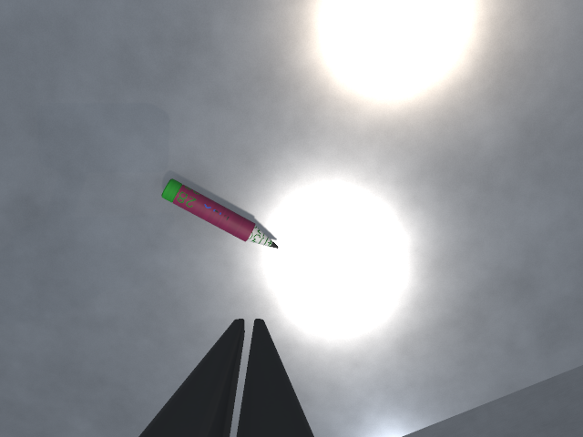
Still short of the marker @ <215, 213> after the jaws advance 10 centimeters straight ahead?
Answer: Yep
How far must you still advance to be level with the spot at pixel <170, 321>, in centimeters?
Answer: 25.3 centimeters
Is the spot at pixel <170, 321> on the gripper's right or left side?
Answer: Left
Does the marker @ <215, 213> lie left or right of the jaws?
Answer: Left
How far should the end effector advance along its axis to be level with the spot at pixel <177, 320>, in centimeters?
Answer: 25.3 centimeters
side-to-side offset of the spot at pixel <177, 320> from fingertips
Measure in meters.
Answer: Left by 0.087 meters
